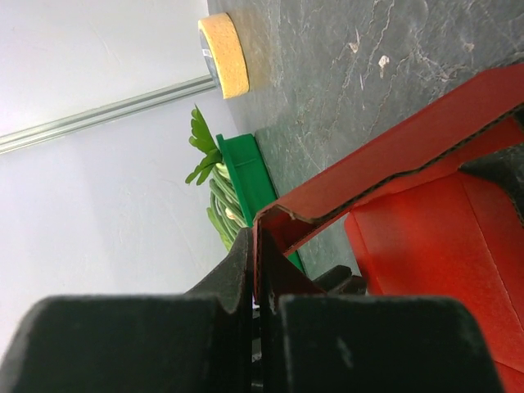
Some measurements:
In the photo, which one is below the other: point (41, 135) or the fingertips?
The fingertips
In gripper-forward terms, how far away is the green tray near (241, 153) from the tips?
12.3 inches
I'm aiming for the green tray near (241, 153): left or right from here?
Left
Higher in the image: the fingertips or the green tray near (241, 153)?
The green tray near (241, 153)
